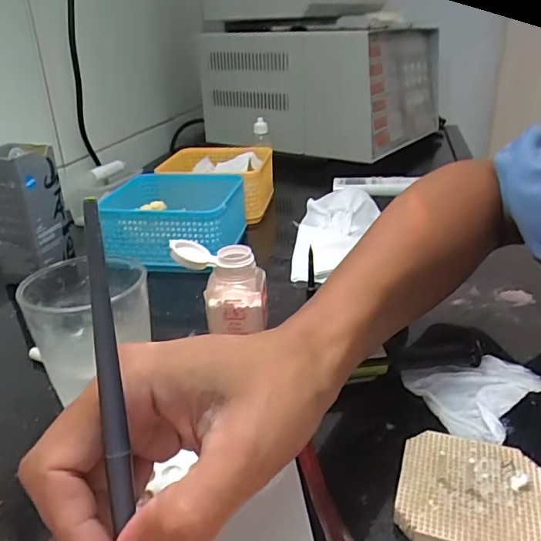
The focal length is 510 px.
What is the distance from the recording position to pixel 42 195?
49.6cm

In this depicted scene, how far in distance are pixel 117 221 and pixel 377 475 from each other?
339 mm

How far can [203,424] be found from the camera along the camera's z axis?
0.177 metres

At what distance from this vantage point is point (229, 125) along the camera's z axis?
98.8 cm

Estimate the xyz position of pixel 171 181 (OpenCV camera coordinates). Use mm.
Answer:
(-113, -102, 580)

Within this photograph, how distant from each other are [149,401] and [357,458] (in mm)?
150

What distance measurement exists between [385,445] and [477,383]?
8.4 cm

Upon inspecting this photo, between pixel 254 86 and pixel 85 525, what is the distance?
0.828 metres

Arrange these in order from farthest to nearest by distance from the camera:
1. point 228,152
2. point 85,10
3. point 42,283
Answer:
1. point 228,152
2. point 85,10
3. point 42,283

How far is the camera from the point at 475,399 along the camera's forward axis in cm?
31.5

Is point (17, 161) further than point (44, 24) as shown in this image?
No

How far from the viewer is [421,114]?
97.5 cm

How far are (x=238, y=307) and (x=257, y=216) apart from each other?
0.270 metres

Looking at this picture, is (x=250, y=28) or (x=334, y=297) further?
(x=250, y=28)

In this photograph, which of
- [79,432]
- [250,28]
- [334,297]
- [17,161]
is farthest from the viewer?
[250,28]

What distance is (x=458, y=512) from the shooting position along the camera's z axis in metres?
0.234

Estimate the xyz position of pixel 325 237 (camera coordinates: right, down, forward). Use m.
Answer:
(0.058, -0.034, 0.530)

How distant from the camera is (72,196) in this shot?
0.650 m

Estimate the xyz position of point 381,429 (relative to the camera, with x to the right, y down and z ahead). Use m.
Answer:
(0.065, 0.093, 0.298)

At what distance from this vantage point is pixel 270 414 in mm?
179

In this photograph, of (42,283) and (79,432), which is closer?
(79,432)

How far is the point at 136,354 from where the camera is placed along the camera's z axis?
0.182 metres

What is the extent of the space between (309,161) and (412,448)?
0.675 m
